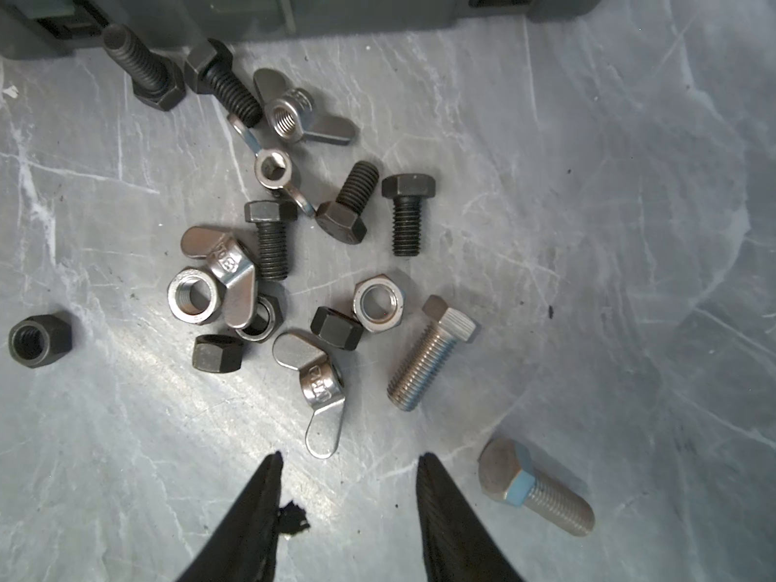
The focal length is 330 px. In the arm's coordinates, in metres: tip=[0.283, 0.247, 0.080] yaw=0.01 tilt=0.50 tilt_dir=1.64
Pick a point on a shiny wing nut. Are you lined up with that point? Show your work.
Shiny wing nut: at (297, 354)
Where the gripper would land: (351, 396)
Error right in the image ≈ -0.027 m
Error up in the image ≈ 0.020 m
Image right, in the arm's axes = (cos(yaw), sin(yaw)) = (cos(0.01), sin(0.01)) = (1.000, 0.010)
Image up, in the arm's axes = (-sin(yaw), cos(yaw)) = (-0.010, 1.000)
Move = error right · image right + error up · image up = -0.027 · (1.000, 0.010) + 0.020 · (-0.010, 1.000) = (-0.027, 0.020) m
New position = tip + move = (0.283, 0.247) + (-0.027, 0.020) = (0.256, 0.267) m
Distance to move = √((-0.027)² + 0.020²) = 0.034 m
Lined up (within 0.02 m)? 0.034 ≥ 0.02, so no
